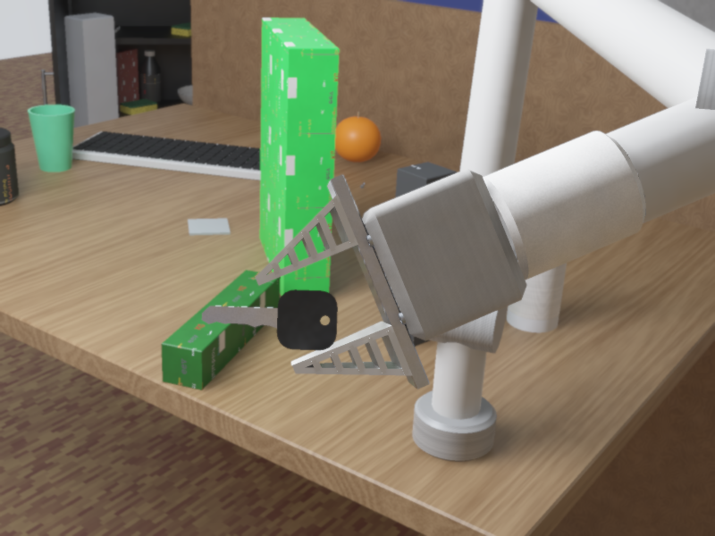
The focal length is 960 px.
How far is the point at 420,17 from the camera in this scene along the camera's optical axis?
1.606 metres

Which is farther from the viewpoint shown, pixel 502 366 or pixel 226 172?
pixel 226 172

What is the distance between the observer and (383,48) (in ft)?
5.465

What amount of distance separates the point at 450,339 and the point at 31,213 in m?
0.756

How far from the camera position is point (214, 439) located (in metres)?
2.188

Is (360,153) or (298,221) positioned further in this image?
(360,153)

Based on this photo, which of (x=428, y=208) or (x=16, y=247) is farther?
(x=16, y=247)

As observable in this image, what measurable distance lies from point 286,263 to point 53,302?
26.1 centimetres

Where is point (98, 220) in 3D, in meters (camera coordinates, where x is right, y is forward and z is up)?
(-0.352, 1.304, 0.065)

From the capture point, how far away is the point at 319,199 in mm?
1054

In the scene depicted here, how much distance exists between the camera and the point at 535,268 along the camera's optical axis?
0.394 metres

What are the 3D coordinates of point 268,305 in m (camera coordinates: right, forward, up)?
(-0.096, 1.036, -0.041)

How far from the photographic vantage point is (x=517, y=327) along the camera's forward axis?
1060 mm

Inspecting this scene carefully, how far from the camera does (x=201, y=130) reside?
5.749 ft

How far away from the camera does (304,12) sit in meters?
1.742

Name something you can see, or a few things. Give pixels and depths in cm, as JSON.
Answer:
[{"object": "box", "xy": [297, 142], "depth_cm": 102.3}, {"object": "key", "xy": [288, 318], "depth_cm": 39.7}]

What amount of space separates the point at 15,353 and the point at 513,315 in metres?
1.812

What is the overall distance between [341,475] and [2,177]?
75.9 cm
